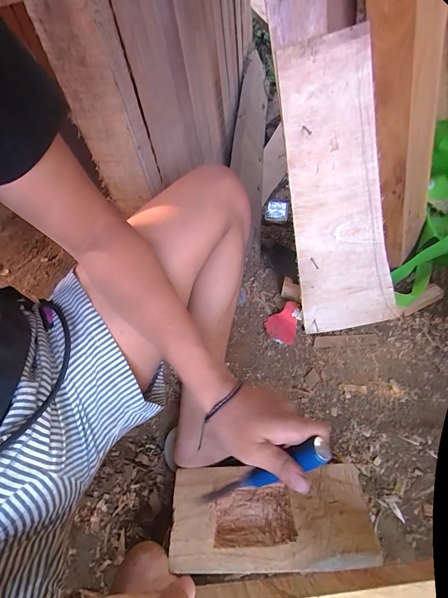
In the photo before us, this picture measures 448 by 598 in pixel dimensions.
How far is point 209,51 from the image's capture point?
27.93 inches

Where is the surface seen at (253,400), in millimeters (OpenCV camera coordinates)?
(28, 99, 281)

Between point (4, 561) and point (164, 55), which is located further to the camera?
point (164, 55)

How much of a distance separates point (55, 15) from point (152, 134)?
178mm

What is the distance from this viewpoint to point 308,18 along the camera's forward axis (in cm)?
31.6

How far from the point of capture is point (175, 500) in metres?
0.411

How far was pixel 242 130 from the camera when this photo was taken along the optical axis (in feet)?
2.959

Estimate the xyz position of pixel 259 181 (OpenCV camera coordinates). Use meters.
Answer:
(0.106, -0.348, 0.860)

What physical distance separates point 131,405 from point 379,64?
67.5 cm

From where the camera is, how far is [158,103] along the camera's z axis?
0.497 meters

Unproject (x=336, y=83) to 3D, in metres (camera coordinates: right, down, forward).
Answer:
(0.136, -0.260, 0.348)

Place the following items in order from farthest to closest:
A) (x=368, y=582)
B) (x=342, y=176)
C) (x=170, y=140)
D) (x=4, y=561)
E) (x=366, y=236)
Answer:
(x=170, y=140)
(x=366, y=236)
(x=342, y=176)
(x=368, y=582)
(x=4, y=561)

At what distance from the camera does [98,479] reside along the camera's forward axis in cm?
45.1

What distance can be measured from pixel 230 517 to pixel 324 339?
1.207 feet

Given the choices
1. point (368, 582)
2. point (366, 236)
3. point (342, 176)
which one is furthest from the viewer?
point (366, 236)

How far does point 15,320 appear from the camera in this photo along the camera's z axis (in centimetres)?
28.0

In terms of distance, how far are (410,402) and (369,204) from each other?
14.38 inches

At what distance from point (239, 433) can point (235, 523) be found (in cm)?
23.0

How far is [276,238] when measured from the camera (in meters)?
0.811

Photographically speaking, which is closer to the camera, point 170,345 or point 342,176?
point 170,345

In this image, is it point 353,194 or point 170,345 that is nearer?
point 170,345

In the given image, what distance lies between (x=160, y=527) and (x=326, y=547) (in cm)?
23.5

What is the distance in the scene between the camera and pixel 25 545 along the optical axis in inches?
9.93
